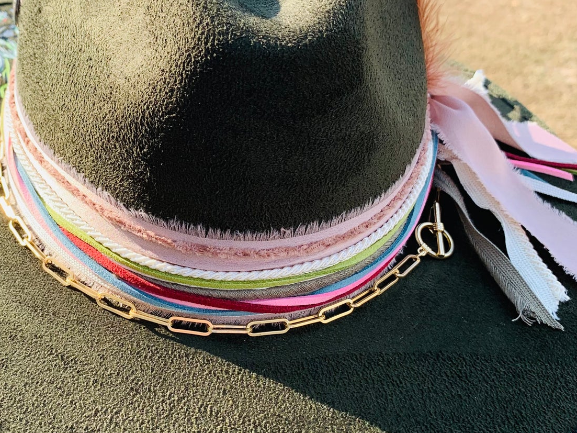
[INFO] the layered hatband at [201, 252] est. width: 3.3 cm
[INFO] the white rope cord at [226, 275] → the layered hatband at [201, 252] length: 1.3 cm
